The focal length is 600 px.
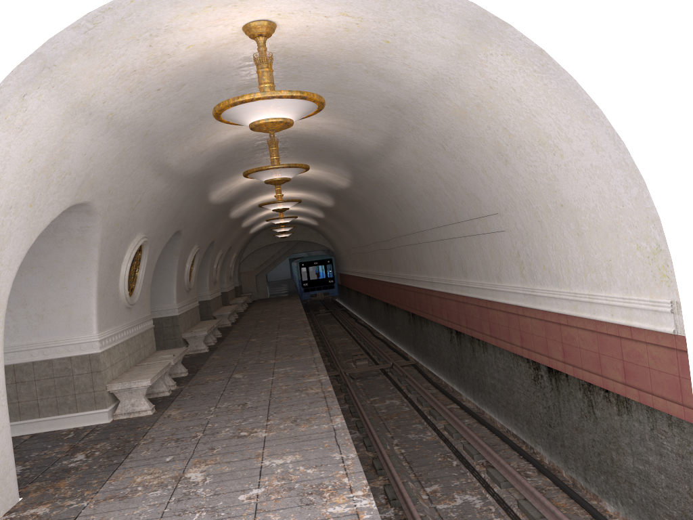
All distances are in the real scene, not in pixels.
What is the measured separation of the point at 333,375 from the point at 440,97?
9774 mm

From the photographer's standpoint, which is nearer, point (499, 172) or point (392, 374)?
point (499, 172)

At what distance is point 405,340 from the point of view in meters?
16.7

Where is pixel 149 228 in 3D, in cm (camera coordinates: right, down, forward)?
(-336, -54, 1026)

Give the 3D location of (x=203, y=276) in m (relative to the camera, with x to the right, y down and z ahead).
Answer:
(-4.81, 0.56, 20.18)

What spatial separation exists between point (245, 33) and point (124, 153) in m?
2.41

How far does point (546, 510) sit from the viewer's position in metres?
6.01

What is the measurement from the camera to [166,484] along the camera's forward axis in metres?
5.50

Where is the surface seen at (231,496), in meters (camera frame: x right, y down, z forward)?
(-0.96, 1.97, 5.01)

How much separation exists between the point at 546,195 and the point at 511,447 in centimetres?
387

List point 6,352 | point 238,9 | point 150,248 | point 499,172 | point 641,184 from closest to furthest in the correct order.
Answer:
point 641,184, point 238,9, point 499,172, point 6,352, point 150,248

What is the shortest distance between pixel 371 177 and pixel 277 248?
22.4 m

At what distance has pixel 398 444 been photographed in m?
9.36

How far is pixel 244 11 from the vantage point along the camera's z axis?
501cm

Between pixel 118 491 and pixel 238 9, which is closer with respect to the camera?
pixel 238 9

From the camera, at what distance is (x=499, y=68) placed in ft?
16.5

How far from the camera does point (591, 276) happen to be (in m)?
5.74

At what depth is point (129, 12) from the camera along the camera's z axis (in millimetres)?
4367

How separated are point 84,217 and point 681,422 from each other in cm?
676

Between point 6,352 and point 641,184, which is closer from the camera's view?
point 641,184

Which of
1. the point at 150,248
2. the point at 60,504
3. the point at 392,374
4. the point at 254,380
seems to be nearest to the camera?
the point at 60,504

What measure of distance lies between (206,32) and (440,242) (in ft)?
21.5

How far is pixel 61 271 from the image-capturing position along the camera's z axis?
808cm
